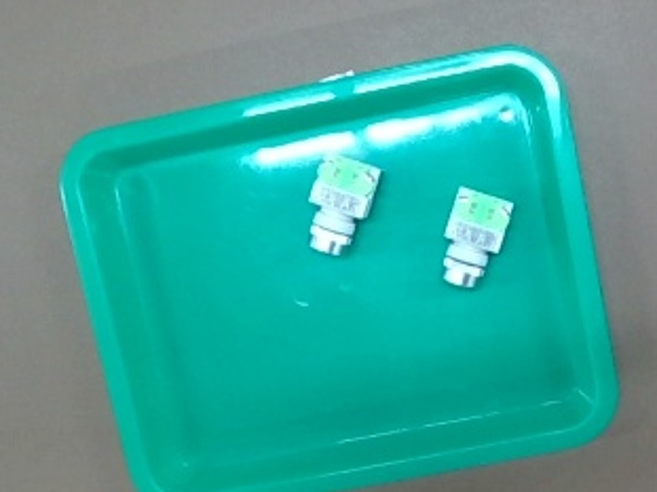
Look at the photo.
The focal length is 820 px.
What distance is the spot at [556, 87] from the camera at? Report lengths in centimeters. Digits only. 50.4
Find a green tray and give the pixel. [336, 385]
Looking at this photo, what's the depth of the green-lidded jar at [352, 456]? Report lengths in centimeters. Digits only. Green-lidded jar not visible.
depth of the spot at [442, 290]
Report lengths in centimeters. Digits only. 55.5
